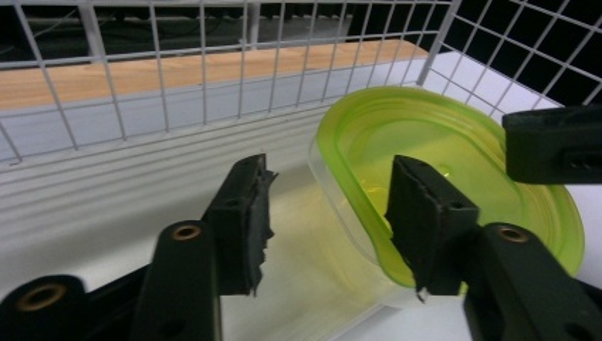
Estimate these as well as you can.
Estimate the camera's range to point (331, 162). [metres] 0.101 m
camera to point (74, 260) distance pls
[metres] 0.133 m
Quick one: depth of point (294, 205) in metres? 0.178 m
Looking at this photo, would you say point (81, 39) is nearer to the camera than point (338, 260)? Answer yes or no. No
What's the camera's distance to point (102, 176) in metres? 0.168 m
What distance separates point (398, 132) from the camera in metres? 0.142 m
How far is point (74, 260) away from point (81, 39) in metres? 1.546 m
